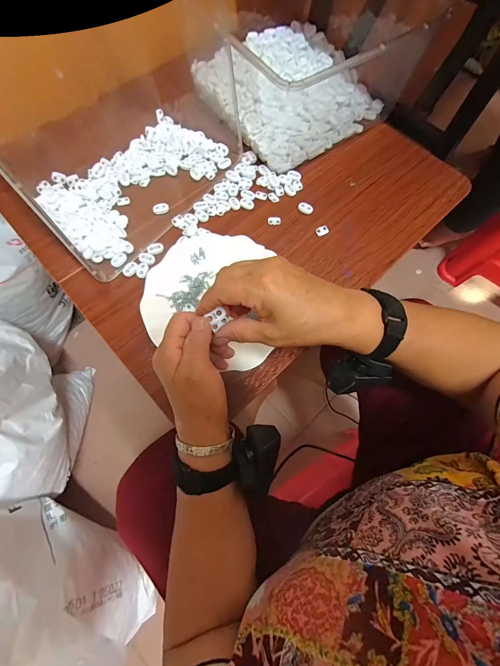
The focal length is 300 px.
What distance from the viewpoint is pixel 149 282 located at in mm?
383

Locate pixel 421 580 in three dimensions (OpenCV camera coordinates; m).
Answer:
(0.110, 0.159, 0.195)

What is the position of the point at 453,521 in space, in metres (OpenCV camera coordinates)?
(0.140, 0.131, 0.210)

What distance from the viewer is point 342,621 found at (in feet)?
0.668

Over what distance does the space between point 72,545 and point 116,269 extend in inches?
21.11

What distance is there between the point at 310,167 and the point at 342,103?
0.459ft

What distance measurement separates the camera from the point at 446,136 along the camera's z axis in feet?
1.827

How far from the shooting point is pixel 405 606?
0.193 metres

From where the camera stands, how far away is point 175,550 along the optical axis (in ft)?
0.964

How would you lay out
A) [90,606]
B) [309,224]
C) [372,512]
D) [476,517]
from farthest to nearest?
1. [90,606]
2. [309,224]
3. [372,512]
4. [476,517]

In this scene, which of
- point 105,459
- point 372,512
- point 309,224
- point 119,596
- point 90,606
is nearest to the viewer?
point 372,512

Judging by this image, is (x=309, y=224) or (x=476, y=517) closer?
(x=476, y=517)

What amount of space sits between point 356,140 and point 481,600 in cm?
57.7

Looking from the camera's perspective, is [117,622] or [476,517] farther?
[117,622]

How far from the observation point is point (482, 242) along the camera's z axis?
3.076 ft

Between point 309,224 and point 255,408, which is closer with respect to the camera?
point 309,224

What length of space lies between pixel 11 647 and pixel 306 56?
2.917 feet

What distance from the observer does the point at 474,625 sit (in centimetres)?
16.4

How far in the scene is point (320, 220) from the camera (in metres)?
0.451

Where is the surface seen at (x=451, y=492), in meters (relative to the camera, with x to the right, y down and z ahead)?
(0.156, 0.123, 0.235)

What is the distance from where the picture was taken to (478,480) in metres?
0.237

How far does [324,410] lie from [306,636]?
2.286 ft

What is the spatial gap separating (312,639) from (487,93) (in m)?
0.719
